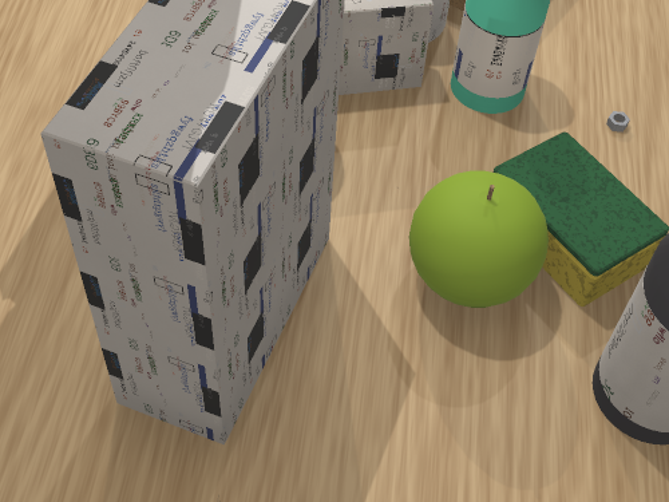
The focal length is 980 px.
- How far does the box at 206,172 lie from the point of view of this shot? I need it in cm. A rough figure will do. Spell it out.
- Thirty-five centimetres.
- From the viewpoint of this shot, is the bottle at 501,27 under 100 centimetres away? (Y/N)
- Y.
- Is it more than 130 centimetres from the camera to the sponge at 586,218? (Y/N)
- N.
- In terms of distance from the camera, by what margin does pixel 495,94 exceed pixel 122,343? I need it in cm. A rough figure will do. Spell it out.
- Nineteen centimetres.
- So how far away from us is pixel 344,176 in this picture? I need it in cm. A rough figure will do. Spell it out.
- Sixty-four centimetres.
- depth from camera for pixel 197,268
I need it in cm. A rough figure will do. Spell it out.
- Thirty-nine centimetres.
